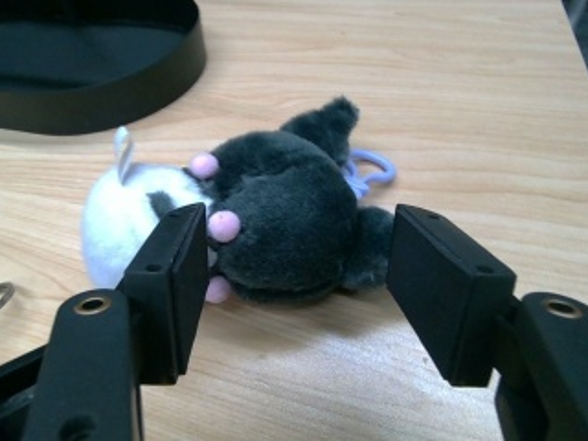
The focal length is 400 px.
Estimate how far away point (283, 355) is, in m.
0.14
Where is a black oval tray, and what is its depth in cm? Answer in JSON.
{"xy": [50, 68], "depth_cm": 29.8}
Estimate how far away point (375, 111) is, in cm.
23.5
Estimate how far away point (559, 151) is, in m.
0.20
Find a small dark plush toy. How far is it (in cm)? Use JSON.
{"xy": [300, 243], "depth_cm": 12.8}
